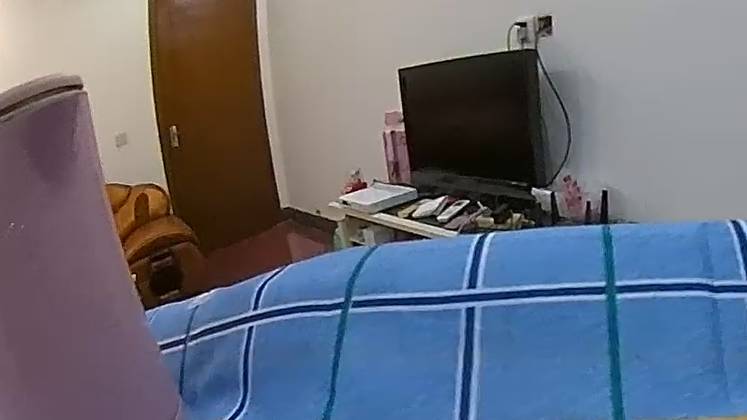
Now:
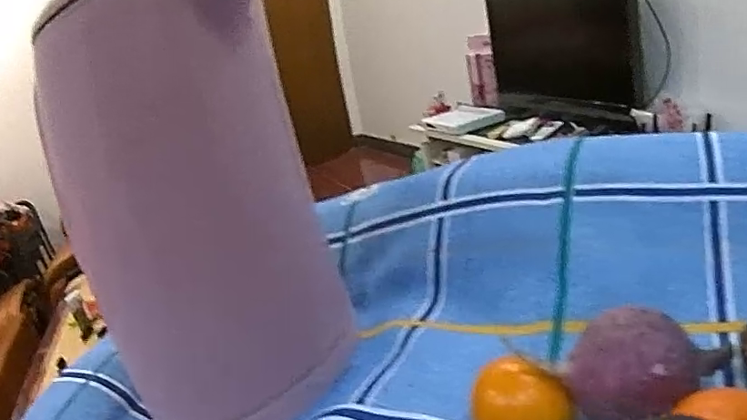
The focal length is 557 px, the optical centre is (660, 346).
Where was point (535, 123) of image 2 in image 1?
[443, 202]
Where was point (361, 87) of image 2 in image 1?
[289, 160]
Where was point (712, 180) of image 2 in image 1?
[472, 287]
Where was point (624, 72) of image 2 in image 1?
[525, 150]
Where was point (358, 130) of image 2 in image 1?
[286, 203]
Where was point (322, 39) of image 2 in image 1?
[253, 109]
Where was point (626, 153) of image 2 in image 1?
[400, 263]
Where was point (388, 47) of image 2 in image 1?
[314, 121]
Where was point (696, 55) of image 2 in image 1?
[596, 130]
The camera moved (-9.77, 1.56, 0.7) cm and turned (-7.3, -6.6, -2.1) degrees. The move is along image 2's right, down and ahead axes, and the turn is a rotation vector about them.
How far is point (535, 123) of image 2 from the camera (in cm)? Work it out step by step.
Match in image 1: (443, 202)
Lens distortion: too large to triangulate
Depth by eye ≈ 184.1 cm
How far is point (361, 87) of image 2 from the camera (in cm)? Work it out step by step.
Match in image 1: (289, 160)
Lens distortion: too large to triangulate
Depth by eye ≈ 333.3 cm
